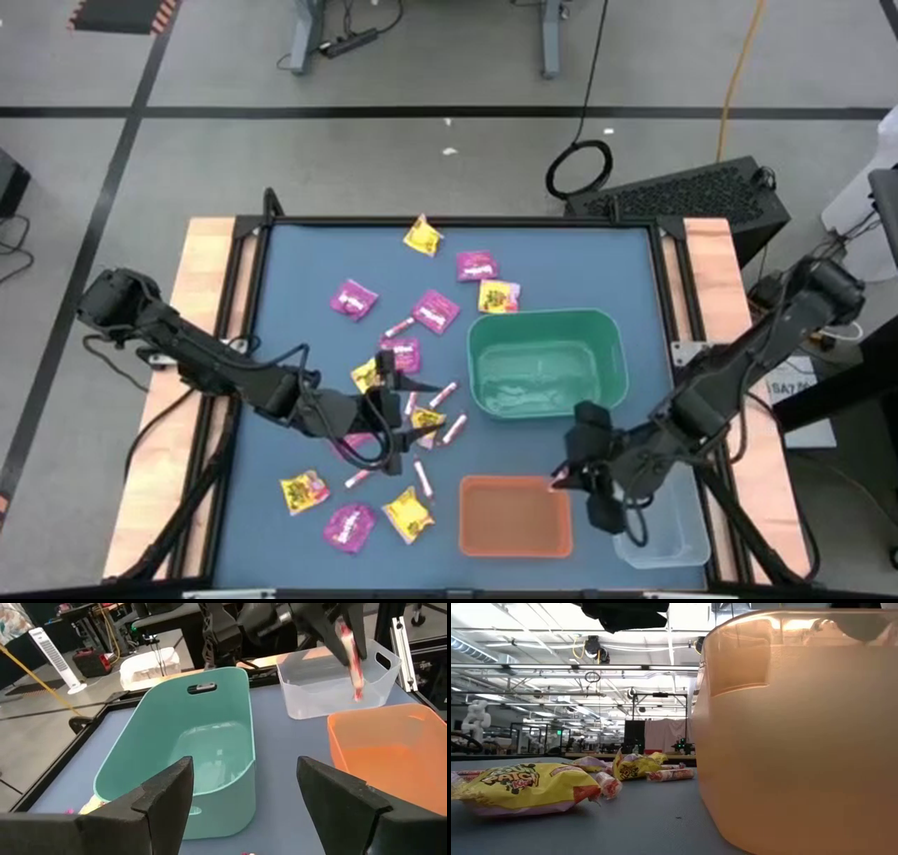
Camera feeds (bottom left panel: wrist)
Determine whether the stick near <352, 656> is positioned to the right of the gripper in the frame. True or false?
true
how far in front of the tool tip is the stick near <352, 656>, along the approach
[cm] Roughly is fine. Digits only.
15
